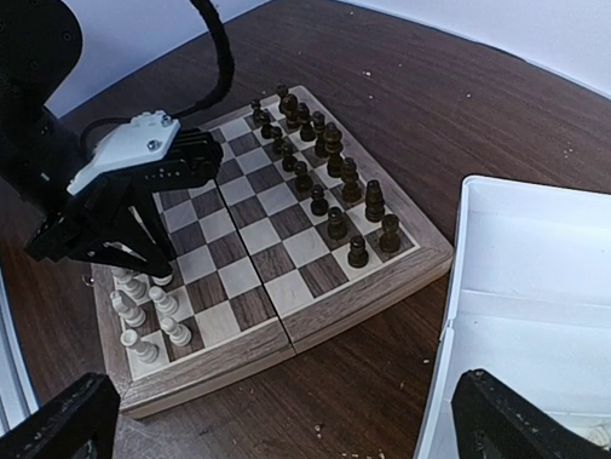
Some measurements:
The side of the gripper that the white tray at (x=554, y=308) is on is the right.
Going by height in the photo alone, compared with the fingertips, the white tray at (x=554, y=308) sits higher.
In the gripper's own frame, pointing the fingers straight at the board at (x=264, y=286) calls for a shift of 1.4 centimetres left and 10.9 centimetres down.
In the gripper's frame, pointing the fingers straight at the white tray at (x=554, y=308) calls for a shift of 21.2 centimetres right and 10.6 centimetres down.
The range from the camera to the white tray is 25.9 centimetres.
